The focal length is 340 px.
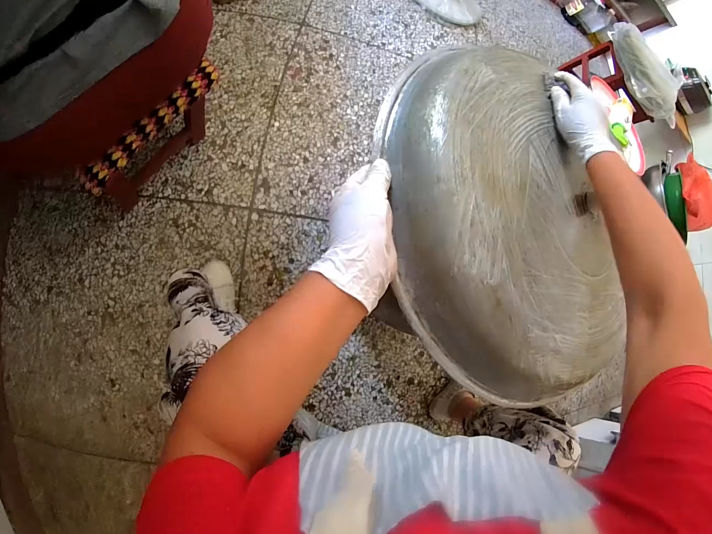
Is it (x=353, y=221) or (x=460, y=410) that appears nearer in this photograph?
(x=353, y=221)

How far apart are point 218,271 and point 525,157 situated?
0.610 m

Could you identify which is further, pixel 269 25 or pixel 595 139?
pixel 269 25

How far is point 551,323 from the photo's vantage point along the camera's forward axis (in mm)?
321

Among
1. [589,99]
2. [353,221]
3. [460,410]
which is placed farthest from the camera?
[460,410]

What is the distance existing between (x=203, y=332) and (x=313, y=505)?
0.187 m

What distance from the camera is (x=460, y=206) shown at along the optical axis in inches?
11.56

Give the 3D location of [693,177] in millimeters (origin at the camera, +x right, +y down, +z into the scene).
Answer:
(1033, -317, 641)

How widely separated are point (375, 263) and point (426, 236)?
61 millimetres

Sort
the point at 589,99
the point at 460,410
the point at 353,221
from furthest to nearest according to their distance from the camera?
the point at 460,410 > the point at 589,99 > the point at 353,221

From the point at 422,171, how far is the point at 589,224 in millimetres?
249

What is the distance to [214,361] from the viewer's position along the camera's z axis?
0.243 metres

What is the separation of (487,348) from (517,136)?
0.768ft

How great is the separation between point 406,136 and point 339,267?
15.4 centimetres

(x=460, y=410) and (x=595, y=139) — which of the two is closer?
(x=595, y=139)

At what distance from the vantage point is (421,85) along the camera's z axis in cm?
32.7

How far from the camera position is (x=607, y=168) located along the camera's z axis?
274 millimetres

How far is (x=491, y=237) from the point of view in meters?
0.299

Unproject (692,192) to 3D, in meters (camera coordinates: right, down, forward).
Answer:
(1.018, -0.264, 0.645)

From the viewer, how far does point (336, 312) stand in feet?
0.853

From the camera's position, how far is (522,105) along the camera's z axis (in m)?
0.340

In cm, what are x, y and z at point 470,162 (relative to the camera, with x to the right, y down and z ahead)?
(10.6, -10.1, 30.1)

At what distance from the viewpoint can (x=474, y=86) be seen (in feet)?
1.040
